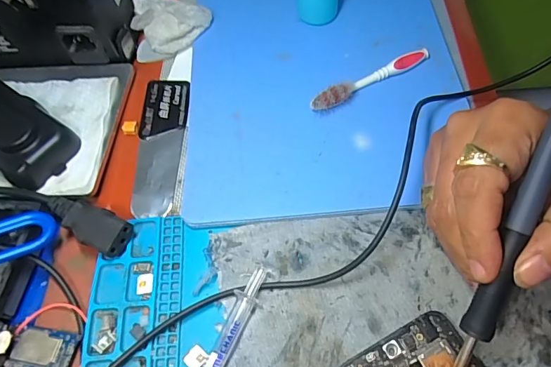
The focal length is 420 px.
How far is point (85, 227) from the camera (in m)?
0.254
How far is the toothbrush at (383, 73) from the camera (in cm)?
32.2
